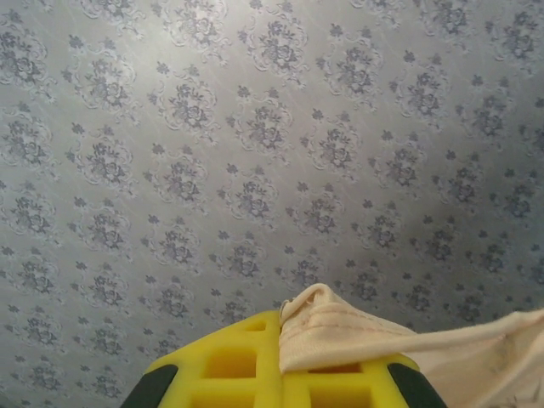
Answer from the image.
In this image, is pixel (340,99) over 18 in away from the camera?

Nope

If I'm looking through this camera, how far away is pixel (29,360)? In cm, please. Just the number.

46.7

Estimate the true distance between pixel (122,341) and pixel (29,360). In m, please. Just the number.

0.136

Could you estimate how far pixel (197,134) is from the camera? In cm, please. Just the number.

37.4

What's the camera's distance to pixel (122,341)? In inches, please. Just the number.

18.4

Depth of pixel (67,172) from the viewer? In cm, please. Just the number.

37.7

